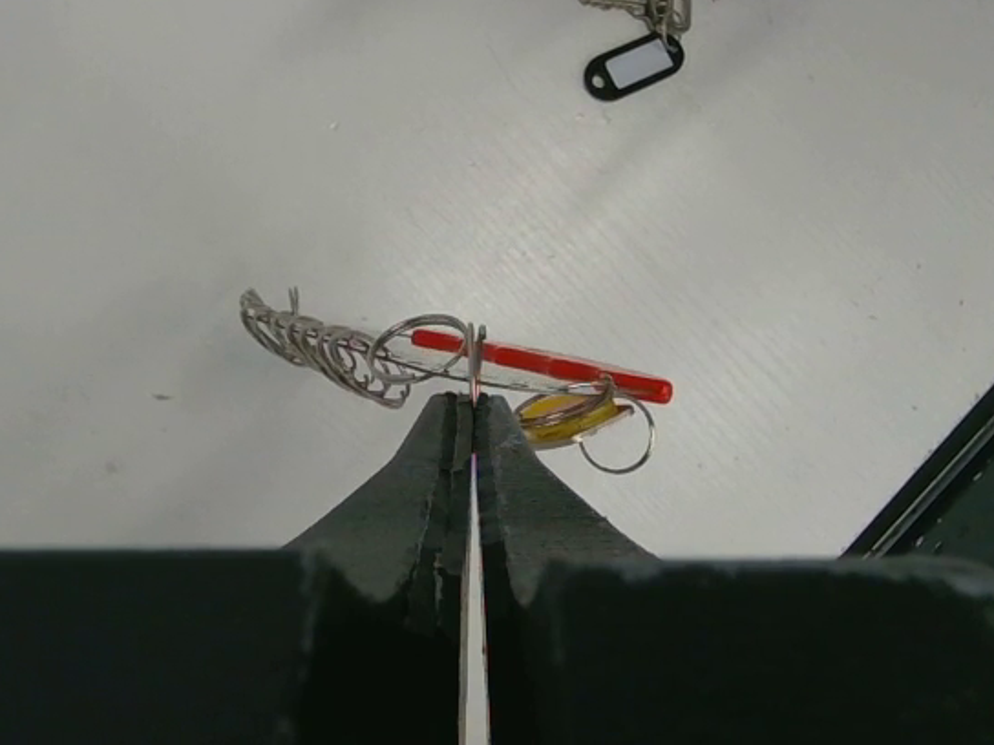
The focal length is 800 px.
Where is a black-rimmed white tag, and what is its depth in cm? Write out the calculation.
Location: (642, 62)
Edge pixels: (585, 87), (682, 47)
Span in the image = √((682 - 585)² + (87 - 47)²) = 105 px
True span ≈ 5.0 cm
Depth = focal length · true span / span in the image = 800 · 5.0 / 105 = 38.1 cm
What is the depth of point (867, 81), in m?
0.381
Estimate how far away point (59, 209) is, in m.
0.323
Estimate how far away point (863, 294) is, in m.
0.379
